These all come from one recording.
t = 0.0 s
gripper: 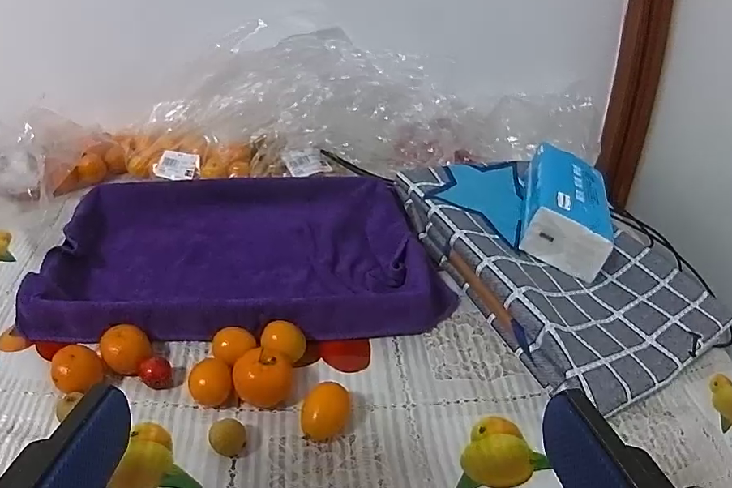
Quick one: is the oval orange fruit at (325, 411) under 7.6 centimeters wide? Yep.
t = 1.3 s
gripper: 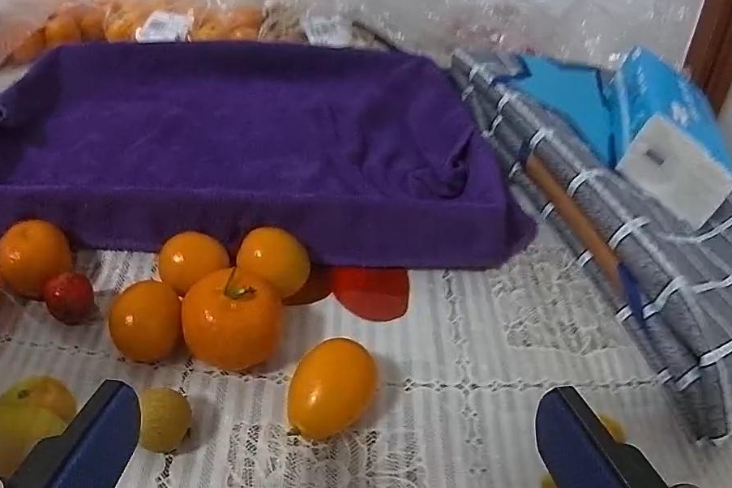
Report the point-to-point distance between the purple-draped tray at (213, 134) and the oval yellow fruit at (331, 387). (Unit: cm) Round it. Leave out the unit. 22
